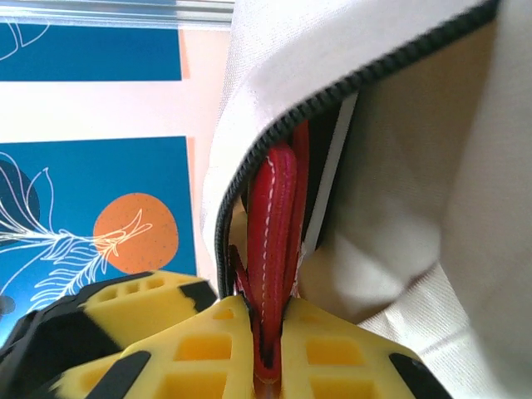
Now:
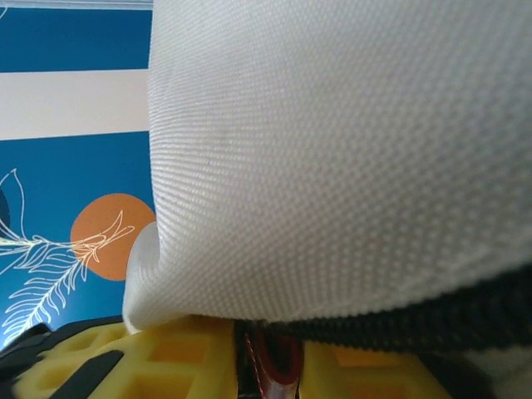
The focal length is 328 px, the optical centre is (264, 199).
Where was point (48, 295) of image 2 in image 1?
[70, 286]
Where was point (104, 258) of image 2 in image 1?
[123, 253]
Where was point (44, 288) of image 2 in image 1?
[67, 279]
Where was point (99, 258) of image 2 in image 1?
[118, 253]
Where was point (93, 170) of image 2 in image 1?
[117, 171]
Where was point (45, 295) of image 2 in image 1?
[67, 285]
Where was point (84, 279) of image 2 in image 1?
[103, 272]
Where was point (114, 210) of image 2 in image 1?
[134, 208]
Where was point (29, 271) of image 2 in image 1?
[54, 262]
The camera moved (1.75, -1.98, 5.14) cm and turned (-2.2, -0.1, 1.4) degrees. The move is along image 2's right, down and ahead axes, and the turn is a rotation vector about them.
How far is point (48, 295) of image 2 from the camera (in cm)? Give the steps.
Same point in image 1: (70, 286)
Lens distortion: small
Without the rotation = (70, 286) rotated by (2.2, 0.1, -1.4) degrees = (75, 277)
Shift in x = 75 - 48 = 27 px
Pixels from centre = 75 - 264 = -189 px
Depth = (focal length * move right - pixels from centre * move ahead) / shift = (328 * 1.75 - (-189) * 5.14) / 27 = (574 - (-971.46)) / 27 = 1545.46 / 27 = 57.2 cm
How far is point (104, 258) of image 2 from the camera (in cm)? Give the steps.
Same point in image 1: (123, 253)
Lens distortion: small
Without the rotation = (123, 253) rotated by (2.2, 0.1, -1.4) degrees = (126, 243)
Shift in x = 126 - 104 = 22 px
Pixels from centre = 126 - 264 = -138 px
Depth = (focal length * move right - pixels from centre * move ahead) / shift = (328 * 1.75 - (-138) * 5.14) / 22 = (574 - (-709.32)) / 22 = 1283.32 / 22 = 58.3 cm
